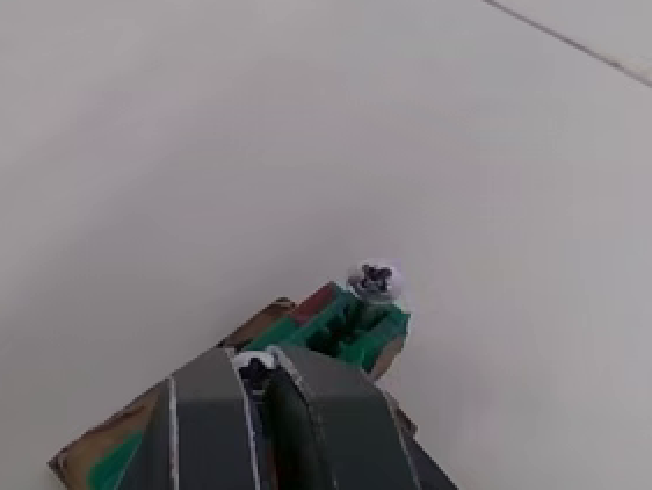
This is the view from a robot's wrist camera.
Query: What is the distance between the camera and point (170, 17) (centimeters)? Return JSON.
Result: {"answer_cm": 17.8}
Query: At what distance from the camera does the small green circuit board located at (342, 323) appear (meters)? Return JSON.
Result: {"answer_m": 0.128}
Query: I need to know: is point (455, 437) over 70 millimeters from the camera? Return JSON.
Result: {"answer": true}
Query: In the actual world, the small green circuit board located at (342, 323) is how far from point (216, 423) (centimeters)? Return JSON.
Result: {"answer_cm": 5.5}
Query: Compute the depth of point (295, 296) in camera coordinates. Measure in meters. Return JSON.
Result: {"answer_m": 0.141}
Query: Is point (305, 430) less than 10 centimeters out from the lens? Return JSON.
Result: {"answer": true}
